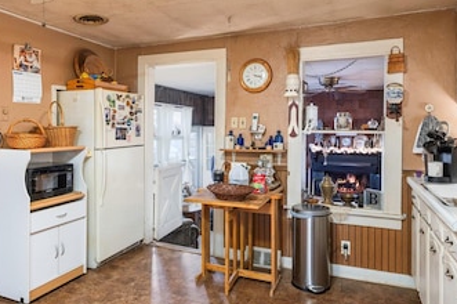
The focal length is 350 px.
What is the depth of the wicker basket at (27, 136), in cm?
293.8
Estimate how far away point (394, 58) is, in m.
3.10
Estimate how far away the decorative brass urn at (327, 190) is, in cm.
335.0
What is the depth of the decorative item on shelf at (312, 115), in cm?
356.4
